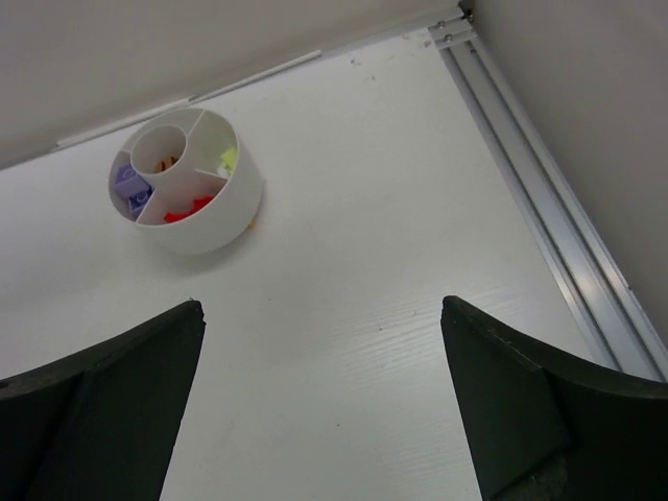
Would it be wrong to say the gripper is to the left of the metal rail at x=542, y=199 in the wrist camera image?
no
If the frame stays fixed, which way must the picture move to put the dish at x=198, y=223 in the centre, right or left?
right
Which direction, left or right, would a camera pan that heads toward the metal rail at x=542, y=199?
right
